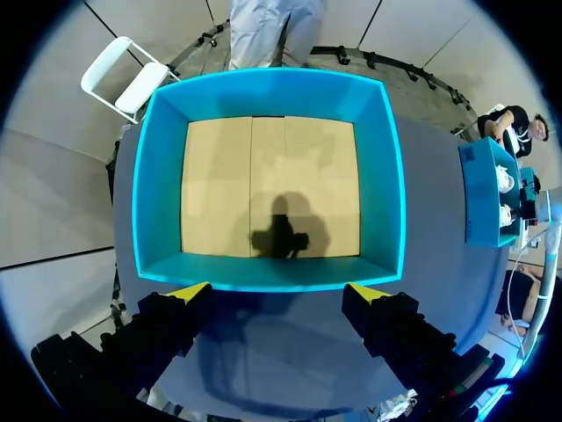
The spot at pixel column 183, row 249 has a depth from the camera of 13.3 in.
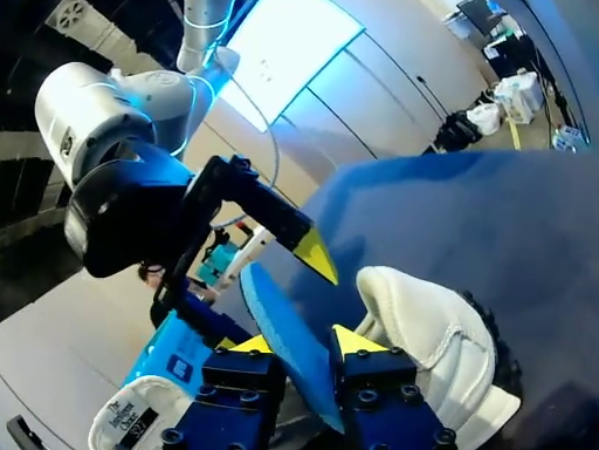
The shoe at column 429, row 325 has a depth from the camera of 3.1 in.
